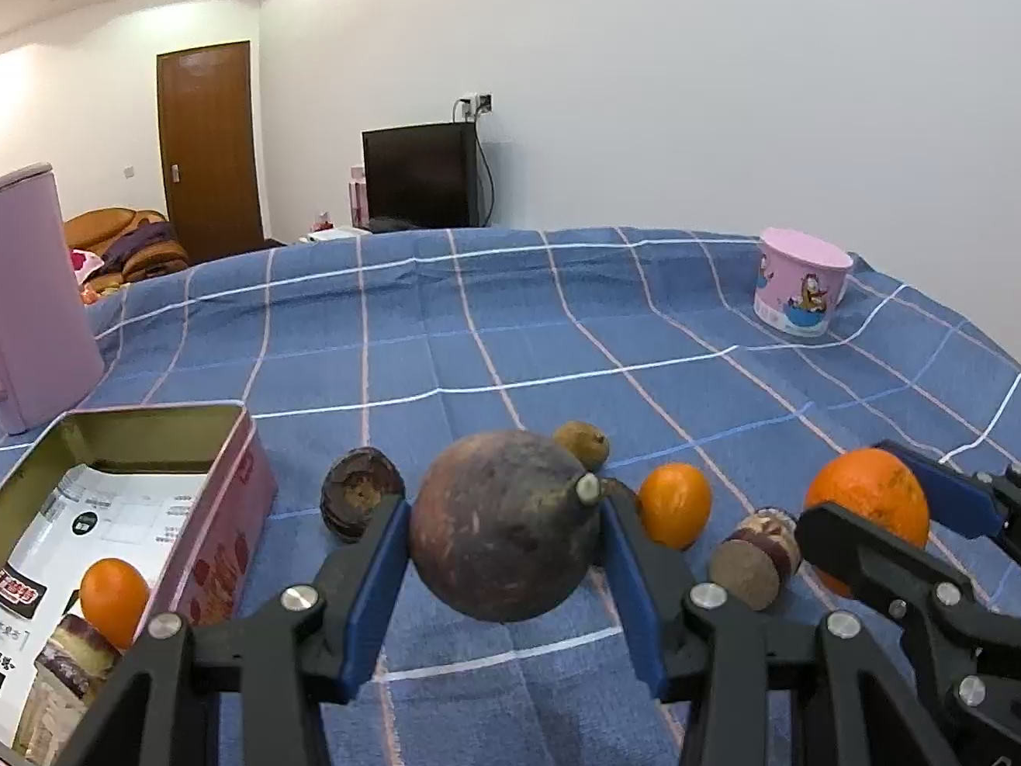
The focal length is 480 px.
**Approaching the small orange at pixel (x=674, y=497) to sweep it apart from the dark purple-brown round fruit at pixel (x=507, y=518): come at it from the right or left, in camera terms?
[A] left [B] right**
[A] left

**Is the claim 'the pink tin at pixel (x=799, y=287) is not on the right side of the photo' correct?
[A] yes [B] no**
[B] no

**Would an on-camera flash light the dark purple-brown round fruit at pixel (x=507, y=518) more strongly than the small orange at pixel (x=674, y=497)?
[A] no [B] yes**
[B] yes

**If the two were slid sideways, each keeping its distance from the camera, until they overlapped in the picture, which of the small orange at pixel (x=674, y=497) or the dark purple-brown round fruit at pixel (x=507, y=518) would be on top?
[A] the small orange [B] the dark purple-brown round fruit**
[B] the dark purple-brown round fruit

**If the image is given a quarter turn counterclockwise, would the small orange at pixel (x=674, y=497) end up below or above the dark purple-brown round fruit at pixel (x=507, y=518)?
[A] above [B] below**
[A] above

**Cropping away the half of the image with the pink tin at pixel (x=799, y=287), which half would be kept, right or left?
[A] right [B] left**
[B] left

